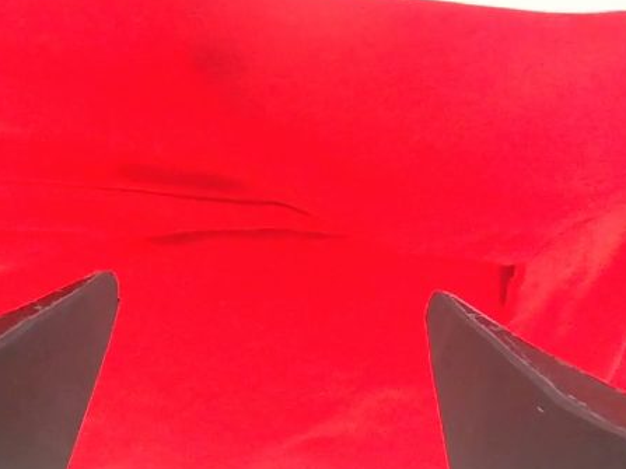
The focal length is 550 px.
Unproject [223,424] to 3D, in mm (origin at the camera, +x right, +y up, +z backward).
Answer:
(-36, -76, -217)

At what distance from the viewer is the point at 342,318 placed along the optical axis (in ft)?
0.706

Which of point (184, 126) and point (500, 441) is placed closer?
point (500, 441)

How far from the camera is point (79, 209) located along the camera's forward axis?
7.39 inches

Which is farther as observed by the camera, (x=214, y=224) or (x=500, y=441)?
(x=214, y=224)

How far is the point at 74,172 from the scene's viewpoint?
18.4 cm

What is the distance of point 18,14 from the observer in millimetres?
168

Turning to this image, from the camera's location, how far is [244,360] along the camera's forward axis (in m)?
0.213

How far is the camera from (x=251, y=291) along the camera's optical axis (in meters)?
0.207

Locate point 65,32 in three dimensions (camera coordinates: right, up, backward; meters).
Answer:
(-0.080, 0.065, -0.171)

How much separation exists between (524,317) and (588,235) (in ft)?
0.132

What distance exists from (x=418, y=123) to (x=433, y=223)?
1.44 inches

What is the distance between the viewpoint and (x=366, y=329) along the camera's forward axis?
0.218 metres

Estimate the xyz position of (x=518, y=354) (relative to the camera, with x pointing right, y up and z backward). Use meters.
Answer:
(0.039, -0.023, -0.104)

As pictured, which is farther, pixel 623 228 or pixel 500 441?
pixel 623 228

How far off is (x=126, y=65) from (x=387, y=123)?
0.294ft

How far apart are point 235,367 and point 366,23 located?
13.5 centimetres

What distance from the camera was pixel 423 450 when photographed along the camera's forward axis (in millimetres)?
234

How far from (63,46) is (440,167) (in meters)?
0.133

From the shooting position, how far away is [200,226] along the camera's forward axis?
19.7cm

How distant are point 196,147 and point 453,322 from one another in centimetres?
10.3
